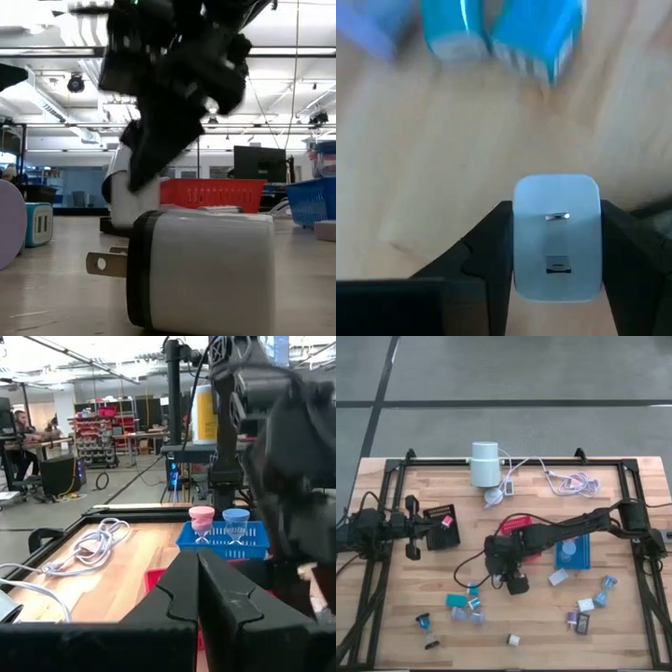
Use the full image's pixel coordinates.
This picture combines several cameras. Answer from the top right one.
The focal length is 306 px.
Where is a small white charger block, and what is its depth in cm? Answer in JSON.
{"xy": [554, 237], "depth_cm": 9.5}
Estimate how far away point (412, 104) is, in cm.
17.1
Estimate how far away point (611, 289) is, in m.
0.087
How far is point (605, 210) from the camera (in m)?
0.096
